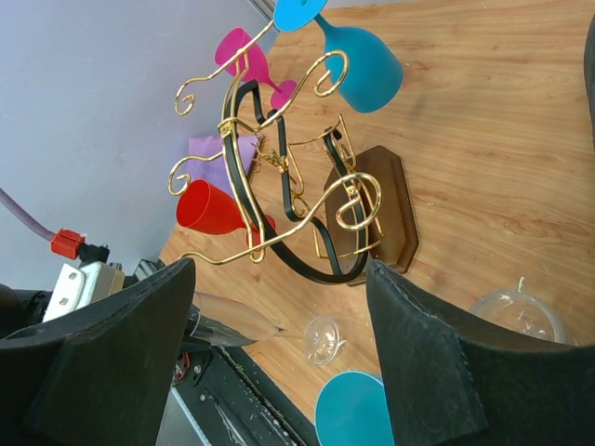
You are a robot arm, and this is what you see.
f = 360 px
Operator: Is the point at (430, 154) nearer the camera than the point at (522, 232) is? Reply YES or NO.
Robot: NO
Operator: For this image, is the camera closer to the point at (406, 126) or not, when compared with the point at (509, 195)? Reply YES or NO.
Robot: NO
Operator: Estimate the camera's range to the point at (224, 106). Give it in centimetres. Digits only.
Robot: 37.5
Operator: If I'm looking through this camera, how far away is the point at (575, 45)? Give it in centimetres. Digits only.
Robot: 45.9
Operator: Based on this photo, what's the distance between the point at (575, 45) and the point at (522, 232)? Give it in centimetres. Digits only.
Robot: 25.7
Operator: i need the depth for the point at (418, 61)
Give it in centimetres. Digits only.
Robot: 60.8
